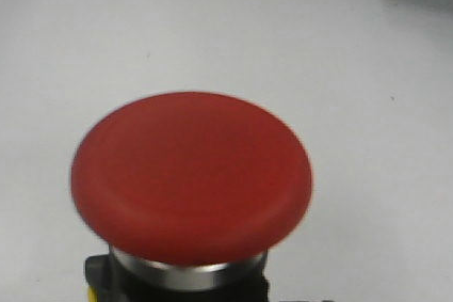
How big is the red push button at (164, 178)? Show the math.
Actual size ≈ 3.7 cm
Edge pixels: (71, 178), (311, 178)
Size in pixels = 311 − 71 = 240 px
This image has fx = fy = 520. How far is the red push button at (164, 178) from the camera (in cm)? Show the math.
Depth = focal length × actual size / size in pixels = 520 × 3.7 / 240 = 8.0 cm
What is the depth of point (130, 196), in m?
0.08
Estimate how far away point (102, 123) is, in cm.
9.0
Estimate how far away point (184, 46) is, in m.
0.22
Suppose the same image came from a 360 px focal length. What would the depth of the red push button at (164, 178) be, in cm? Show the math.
Depth = focal length × actual size / size in pixels = 360 × 3.7 / 240 = 5.5 cm
